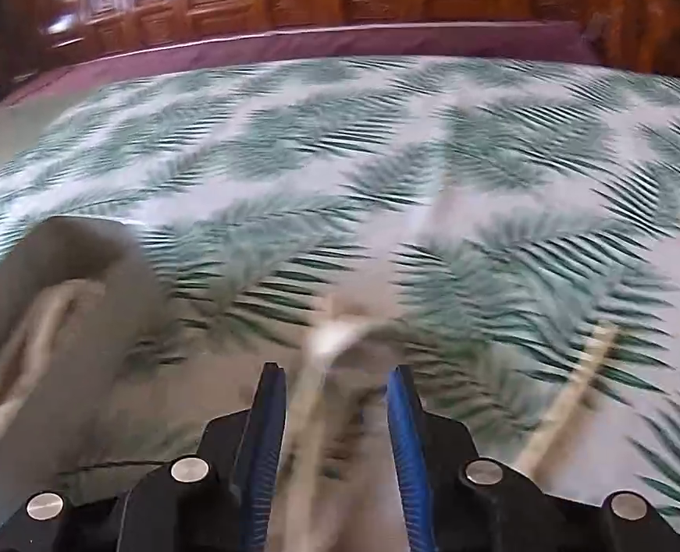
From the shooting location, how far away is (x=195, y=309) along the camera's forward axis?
303 mm

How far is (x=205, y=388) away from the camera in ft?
0.843

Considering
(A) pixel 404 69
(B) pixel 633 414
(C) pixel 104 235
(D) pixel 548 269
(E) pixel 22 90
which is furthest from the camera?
(E) pixel 22 90

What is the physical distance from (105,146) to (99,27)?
49.45 inches

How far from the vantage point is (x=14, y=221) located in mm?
436

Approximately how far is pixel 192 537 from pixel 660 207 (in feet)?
1.240

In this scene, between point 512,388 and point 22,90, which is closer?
point 512,388

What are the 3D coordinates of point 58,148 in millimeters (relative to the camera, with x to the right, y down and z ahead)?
(-386, -172, 561)

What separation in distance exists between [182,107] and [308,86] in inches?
6.61

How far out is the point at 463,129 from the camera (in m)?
0.423

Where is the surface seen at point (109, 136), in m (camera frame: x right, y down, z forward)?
(-0.296, -0.177, 0.549)

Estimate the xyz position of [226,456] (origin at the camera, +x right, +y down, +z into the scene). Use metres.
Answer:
(-0.021, 0.033, 0.083)

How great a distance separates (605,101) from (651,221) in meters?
0.215

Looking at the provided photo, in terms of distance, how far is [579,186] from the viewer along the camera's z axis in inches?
13.42

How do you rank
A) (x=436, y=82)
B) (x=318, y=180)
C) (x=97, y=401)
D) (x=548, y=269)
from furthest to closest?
(x=436, y=82)
(x=318, y=180)
(x=548, y=269)
(x=97, y=401)

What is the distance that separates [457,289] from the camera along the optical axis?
285mm

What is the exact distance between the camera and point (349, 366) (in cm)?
24.2

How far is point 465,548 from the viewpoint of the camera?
0.204 ft

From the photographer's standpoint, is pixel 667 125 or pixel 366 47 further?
pixel 366 47

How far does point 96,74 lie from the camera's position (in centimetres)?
125.0

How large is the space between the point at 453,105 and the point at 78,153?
17.89 inches

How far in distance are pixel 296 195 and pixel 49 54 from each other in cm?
177.9
